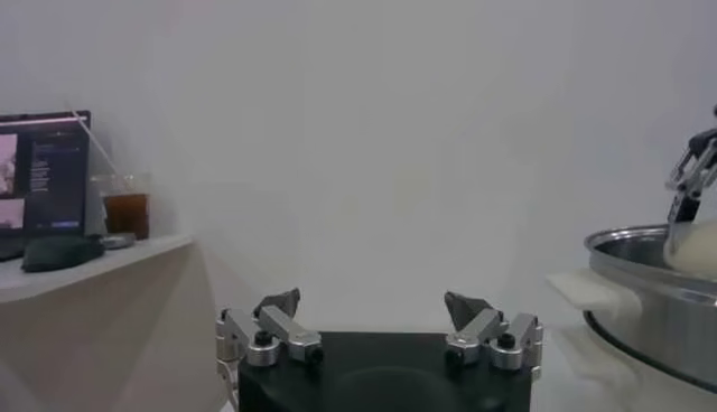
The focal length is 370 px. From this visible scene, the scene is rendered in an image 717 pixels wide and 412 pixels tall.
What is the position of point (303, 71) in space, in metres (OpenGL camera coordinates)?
(-0.104, 0.263, -0.688)

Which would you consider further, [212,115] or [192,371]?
[192,371]

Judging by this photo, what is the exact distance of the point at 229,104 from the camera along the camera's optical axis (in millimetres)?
710

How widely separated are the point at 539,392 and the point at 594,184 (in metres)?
0.37

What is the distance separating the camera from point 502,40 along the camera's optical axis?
64.6 centimetres

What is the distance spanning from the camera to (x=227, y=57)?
0.70 m

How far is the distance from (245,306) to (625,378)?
2.083ft

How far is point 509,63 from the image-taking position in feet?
2.12

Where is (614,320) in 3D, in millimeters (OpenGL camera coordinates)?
(210, -89, -301)

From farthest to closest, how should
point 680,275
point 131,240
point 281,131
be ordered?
point 281,131
point 131,240
point 680,275

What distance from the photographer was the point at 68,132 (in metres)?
0.72

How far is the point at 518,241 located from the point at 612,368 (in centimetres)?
39.6

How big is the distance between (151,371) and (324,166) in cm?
57.7

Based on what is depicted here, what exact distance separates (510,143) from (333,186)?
12.99 inches

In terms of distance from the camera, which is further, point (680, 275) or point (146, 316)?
point (146, 316)

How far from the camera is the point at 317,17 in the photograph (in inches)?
26.60

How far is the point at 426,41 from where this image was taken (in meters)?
0.66

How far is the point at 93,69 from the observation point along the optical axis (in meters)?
0.74

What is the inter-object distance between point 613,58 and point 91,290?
110.8cm

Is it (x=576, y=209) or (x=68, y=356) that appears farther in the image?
(x=68, y=356)

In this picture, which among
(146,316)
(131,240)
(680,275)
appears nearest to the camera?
(680,275)

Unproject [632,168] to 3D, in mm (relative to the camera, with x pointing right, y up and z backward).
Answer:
(478, 76, -640)

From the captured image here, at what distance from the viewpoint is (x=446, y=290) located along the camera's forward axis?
69.5cm
